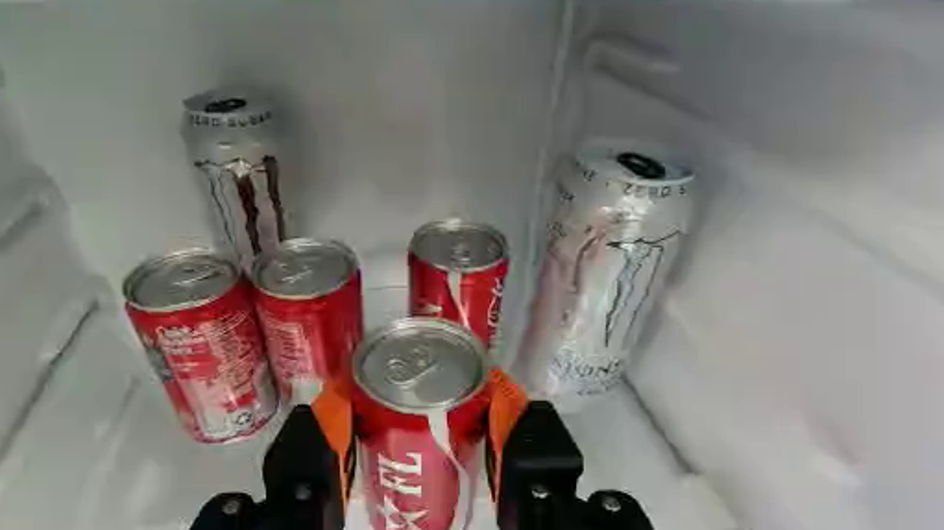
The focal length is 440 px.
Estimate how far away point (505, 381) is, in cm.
18.1
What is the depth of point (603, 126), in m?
0.294
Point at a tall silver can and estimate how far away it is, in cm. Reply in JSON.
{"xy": [617, 211], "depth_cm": 19.9}
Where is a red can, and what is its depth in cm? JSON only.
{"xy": [191, 313], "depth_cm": 20.2}
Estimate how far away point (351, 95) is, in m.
0.310
